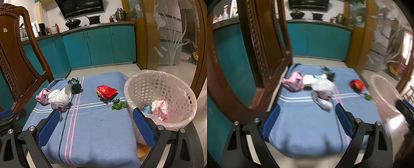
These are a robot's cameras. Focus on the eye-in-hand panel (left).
- What distance is the point at (x=116, y=20) from the camera at?
- 157.0cm.
- whether the blue cloth at pixel (x=98, y=127) is farther from the viewer than the white paper cup at pixel (x=66, y=91)
Yes or no?
- No.
- What distance separates the pink wrapper at pixel (x=42, y=96) from the camera?
- 31.9cm.
- distance from camera to the red packet at pixel (x=106, y=91)?
- 31.2cm.
- Distance of the dark crumpled bag at pixel (x=75, y=84) from the lens?
- 36.7cm.
- Can you tell how much farther the camera is from the point at (x=69, y=67) than from the point at (x=96, y=131)?
- 138.0cm.
- Guess how far the point at (x=54, y=118) is from the lens.
- 8.7cm.
